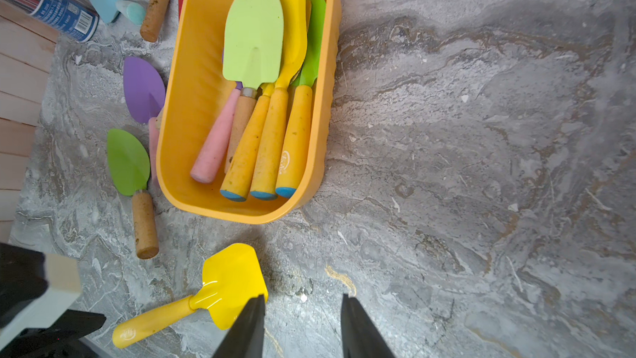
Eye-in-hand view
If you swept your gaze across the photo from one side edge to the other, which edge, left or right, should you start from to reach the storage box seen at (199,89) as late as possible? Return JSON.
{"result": "right"}
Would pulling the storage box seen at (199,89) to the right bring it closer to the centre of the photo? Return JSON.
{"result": "yes"}
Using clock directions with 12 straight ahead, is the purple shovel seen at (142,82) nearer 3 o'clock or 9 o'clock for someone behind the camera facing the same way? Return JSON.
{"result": "9 o'clock"}
